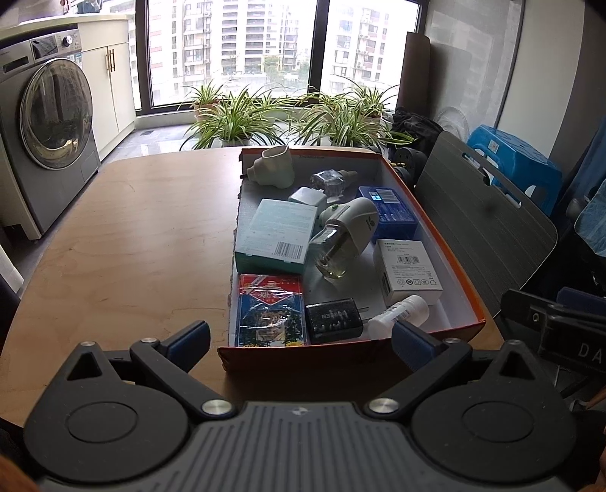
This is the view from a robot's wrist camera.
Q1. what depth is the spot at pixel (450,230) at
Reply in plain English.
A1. In camera coordinates, the spot at pixel (450,230) has a depth of 0.82 m.

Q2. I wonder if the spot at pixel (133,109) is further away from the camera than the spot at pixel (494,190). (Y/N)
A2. Y

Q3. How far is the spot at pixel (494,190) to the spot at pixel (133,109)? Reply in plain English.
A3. Measured in 3D, the distance from the spot at pixel (494,190) to the spot at pixel (133,109) is 2.10 m.

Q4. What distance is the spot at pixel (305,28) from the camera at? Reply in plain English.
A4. From where the picture was taken, the spot at pixel (305,28) is about 1.39 m away.

